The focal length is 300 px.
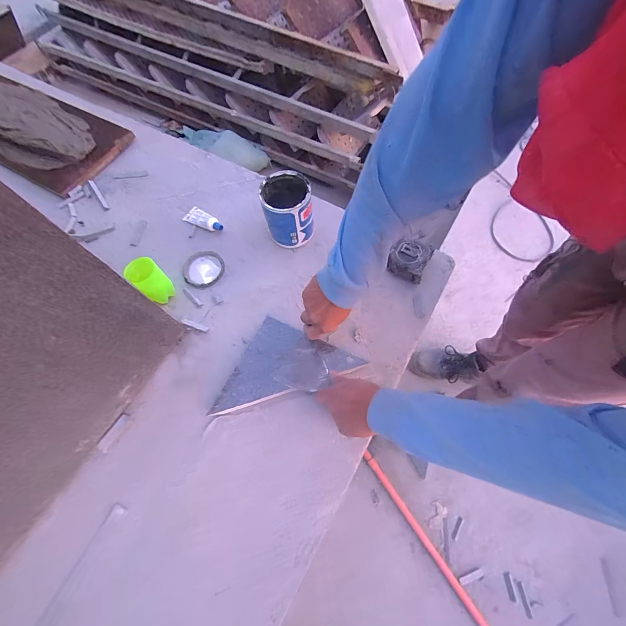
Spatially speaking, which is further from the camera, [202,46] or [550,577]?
[202,46]

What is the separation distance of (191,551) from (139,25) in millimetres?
2524

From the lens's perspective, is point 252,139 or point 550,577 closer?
point 550,577

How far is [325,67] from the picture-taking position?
4.100 ft

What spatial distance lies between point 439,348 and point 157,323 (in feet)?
3.143

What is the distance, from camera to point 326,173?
5.513 ft

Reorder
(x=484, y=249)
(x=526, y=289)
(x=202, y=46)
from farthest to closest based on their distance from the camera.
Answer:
(x=202, y=46) → (x=484, y=249) → (x=526, y=289)

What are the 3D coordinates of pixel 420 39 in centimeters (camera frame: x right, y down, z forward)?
(48.0, -122.3, 134.9)

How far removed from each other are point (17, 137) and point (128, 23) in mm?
1570

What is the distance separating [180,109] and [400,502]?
245.9 cm

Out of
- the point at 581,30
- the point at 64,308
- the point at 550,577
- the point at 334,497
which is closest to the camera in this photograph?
the point at 581,30

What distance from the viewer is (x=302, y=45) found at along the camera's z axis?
124.6 cm

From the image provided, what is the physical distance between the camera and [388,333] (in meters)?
0.584

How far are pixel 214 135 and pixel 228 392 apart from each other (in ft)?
5.321

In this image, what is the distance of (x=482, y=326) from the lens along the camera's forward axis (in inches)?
46.09

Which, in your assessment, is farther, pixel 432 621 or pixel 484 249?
pixel 484 249

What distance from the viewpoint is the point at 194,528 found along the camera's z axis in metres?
0.485

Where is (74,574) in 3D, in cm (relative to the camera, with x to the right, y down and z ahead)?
(-37.4, 40.9, 47.3)

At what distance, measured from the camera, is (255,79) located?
153.7 centimetres

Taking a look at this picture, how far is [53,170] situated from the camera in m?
0.809

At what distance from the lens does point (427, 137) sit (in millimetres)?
291

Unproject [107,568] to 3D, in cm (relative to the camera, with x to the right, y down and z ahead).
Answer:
(-32.2, 40.1, 47.4)

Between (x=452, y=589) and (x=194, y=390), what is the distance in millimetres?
966
